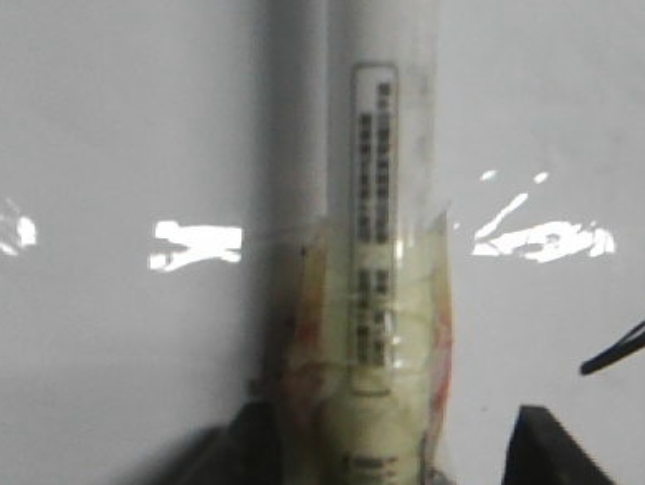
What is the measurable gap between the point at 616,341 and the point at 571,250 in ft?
0.074

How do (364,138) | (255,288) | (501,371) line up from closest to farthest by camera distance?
1. (364,138)
2. (255,288)
3. (501,371)

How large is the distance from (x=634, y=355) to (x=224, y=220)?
0.089m

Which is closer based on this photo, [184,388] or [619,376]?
[184,388]

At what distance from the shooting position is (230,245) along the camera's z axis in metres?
0.125

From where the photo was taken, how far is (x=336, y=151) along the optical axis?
109 mm

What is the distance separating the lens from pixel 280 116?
12.5 centimetres

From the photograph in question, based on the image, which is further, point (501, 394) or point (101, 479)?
point (501, 394)

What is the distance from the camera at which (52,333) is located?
0.118 metres

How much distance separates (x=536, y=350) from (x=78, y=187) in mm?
86

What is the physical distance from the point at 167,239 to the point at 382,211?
0.034 m

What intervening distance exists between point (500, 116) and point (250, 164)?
0.151ft

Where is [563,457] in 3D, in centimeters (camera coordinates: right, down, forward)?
(2.9, 2.6, 9.5)

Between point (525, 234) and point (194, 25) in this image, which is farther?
point (525, 234)

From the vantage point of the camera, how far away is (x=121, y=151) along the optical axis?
118 millimetres

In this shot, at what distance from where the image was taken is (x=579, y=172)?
0.489ft

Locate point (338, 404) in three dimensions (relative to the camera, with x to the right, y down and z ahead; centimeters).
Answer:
(0.2, 2.1, 10.8)

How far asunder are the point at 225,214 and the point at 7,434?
0.042m

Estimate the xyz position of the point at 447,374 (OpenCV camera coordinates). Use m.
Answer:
(0.022, 0.023, 0.141)

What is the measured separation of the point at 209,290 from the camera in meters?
0.125

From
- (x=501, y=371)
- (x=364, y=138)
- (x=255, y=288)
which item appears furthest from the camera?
(x=501, y=371)

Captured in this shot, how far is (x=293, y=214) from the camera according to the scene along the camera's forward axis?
0.420ft

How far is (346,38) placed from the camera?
0.350ft
